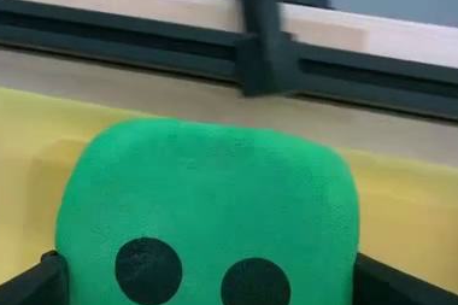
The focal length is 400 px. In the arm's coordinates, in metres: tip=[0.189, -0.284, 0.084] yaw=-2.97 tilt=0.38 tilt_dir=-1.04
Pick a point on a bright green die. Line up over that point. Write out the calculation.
Bright green die: pixel (207, 220)
Where the gripper would land: (213, 275)
Offset right in the image: about -0.001 m
Offset up in the image: about 0.016 m
Image right, in the arm's axes = (cos(yaw), sin(yaw)) = (cos(-2.97), sin(-2.97)) = (-0.985, -0.171)
Image up, in the arm's axes = (-sin(yaw), cos(yaw)) = (0.171, -0.985)
Move = offset right * image right + offset up * image up = -0.001 * (-0.985, -0.171) + 0.016 * (0.171, -0.985) = (0.004, -0.016) m
Target = tip + move = (0.189, -0.284) + (0.004, -0.016) = (0.193, -0.300) m
Distance to move = sqrt(0.004^2 + (-0.016)^2) = 0.016 m
Lined up already (within 0.02 m)? 0.016 < 0.02, so yes
